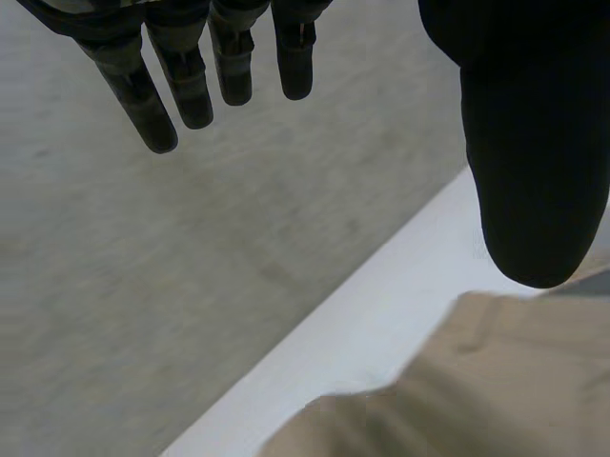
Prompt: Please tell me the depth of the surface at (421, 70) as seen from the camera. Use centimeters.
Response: Around 82.6 centimeters.

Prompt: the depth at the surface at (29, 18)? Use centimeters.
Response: Around 58.3 centimeters.

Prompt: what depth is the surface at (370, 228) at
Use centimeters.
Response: Around 76.0 centimeters.

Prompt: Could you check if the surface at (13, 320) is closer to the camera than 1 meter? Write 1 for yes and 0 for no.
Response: 1

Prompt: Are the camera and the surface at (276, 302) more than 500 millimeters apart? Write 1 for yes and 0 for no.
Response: 1

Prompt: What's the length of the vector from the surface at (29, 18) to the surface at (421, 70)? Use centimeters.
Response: Around 73.3 centimeters.

